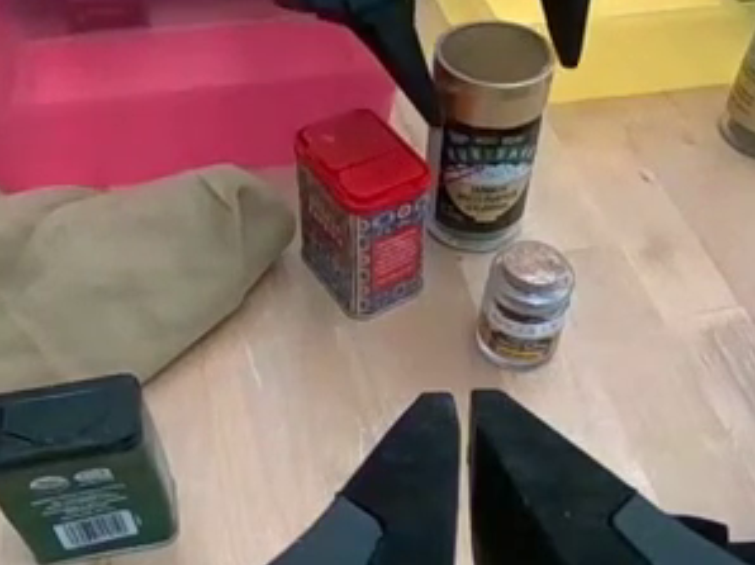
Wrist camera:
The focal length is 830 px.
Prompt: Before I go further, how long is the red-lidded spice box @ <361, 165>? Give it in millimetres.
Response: 103 mm end to end.

